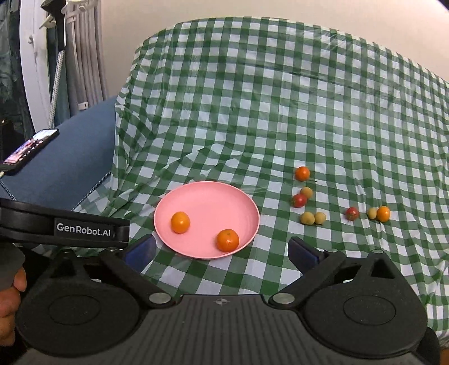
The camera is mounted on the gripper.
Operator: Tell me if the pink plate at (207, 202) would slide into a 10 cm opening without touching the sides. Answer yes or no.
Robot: No
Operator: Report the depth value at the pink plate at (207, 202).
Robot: Its depth is about 43.8 cm.
